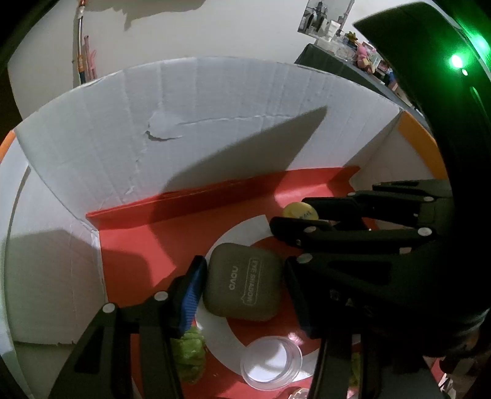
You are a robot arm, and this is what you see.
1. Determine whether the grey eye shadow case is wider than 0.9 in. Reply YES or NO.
YES
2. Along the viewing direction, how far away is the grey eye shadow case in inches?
~3.9 in
